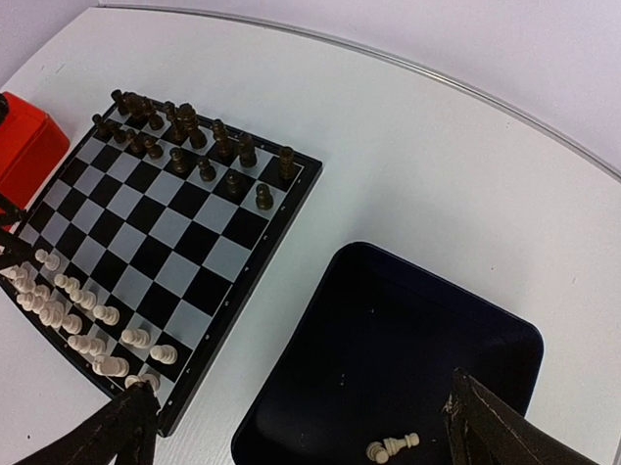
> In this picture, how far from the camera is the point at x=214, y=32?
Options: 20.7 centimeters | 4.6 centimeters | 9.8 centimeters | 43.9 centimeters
43.9 centimeters
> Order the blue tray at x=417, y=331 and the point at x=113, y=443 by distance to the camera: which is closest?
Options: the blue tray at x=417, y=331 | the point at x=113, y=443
the point at x=113, y=443
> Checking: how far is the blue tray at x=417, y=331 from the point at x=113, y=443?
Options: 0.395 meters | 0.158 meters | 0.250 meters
0.250 meters
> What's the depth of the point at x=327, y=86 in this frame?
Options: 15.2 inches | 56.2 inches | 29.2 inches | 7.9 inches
15.2 inches
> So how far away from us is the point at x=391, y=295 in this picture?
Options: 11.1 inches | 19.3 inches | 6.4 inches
11.1 inches
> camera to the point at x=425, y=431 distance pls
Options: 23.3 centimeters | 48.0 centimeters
23.3 centimeters
